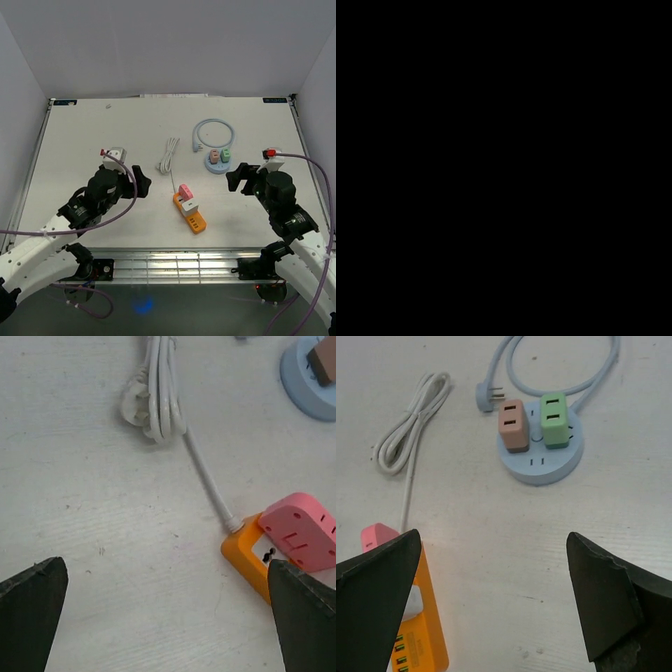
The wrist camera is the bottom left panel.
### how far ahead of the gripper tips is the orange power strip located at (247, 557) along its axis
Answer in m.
~0.10 m

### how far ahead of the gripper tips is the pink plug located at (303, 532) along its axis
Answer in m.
~0.10 m

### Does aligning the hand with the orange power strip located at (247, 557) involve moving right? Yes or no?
yes

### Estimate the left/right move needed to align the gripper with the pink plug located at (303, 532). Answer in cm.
10 cm to the right

